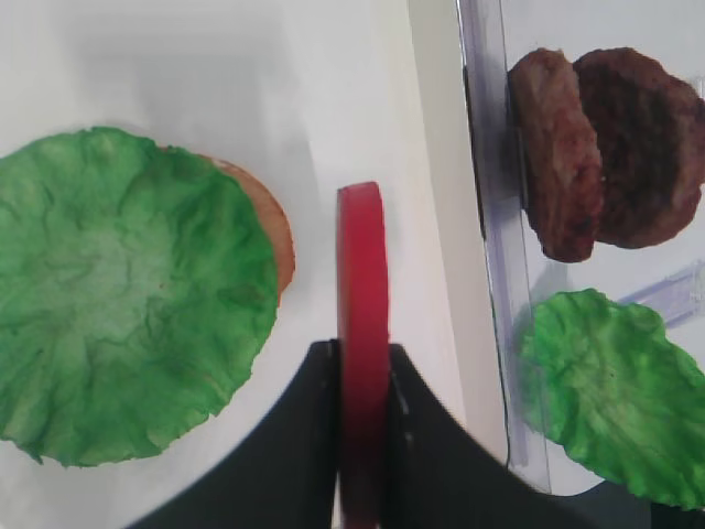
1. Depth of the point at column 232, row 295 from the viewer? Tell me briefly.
Close to 212 mm.
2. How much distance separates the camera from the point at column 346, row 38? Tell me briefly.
Roughly 231 mm.
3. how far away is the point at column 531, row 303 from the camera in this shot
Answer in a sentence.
I'd estimate 288 mm.
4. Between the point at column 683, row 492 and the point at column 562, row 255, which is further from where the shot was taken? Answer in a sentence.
It would be the point at column 683, row 492.
